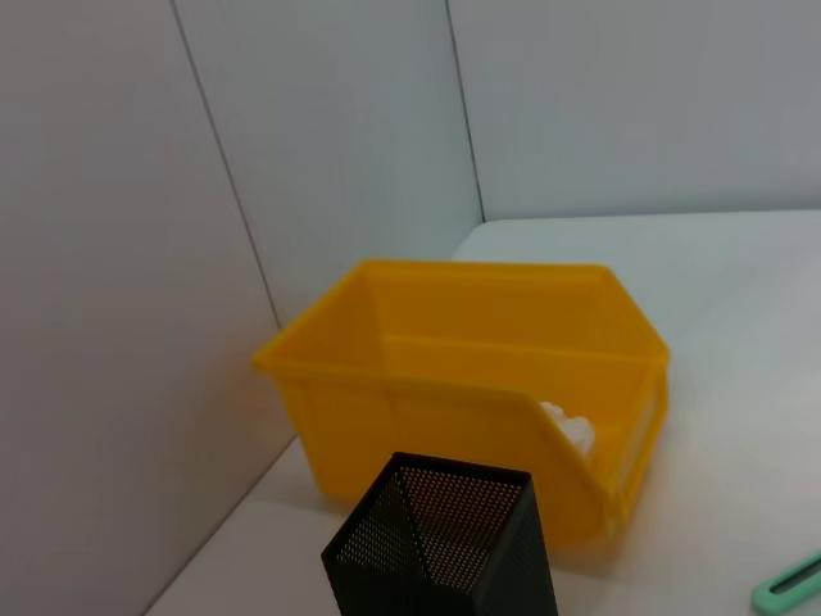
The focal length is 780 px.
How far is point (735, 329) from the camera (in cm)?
60.3
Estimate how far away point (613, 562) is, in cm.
43.0
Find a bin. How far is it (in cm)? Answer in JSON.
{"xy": [475, 385], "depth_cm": 39.9}
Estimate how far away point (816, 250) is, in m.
0.68
